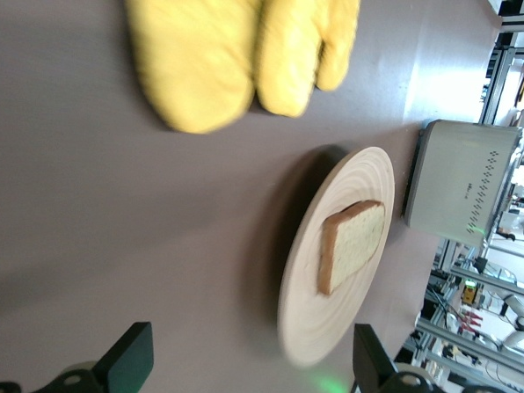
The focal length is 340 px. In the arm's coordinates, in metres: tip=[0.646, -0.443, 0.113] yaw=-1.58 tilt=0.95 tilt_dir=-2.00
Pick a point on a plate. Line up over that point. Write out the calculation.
Plate: at (305, 303)
Going straight down, the gripper lands at: (123, 265)
Offset right in the picture ≈ 0.202 m
Offset up in the picture ≈ -0.156 m
Picture right, in the arm's axes = (cos(yaw), sin(yaw)) = (cos(-1.58), sin(-1.58)) = (-0.009, -1.000)
Picture up, in the arm's axes = (-sin(yaw), cos(yaw)) = (1.000, -0.009)
Move = offset right * picture right + offset up * picture up = 0.202 * (-0.009, -1.000) + (-0.156) * (1.000, -0.009) = (-0.158, -0.201) m
Target = tip + move = (0.646, -0.443) + (-0.158, -0.201) = (0.488, -0.644) m
Length of the move = sqrt((-0.158)^2 + (-0.201)^2) = 0.256 m
Lined up before the move (within 0.02 m)? 0.256 >= 0.02, so no
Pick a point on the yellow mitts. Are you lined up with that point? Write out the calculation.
Yellow mitts: at (241, 53)
Going straight down, the gripper lands at: (123, 265)
Offset right in the picture ≈ 0.106 m
Offset up in the picture ≈ 0.129 m
Picture right, in the arm's axes = (cos(yaw), sin(yaw)) = (cos(-1.58), sin(-1.58)) = (-0.009, -1.000)
Picture up, in the arm's axes = (-sin(yaw), cos(yaw)) = (1.000, -0.009)
Move = offset right * picture right + offset up * picture up = 0.106 * (-0.009, -1.000) + 0.129 * (1.000, -0.009) = (0.128, -0.107) m
Target = tip + move = (0.646, -0.443) + (0.128, -0.107) = (0.774, -0.550) m
Length of the move = sqrt(0.128^2 + (-0.107)^2) = 0.167 m
Lined up (within 0.02 m)? 0.167 >= 0.02, so no
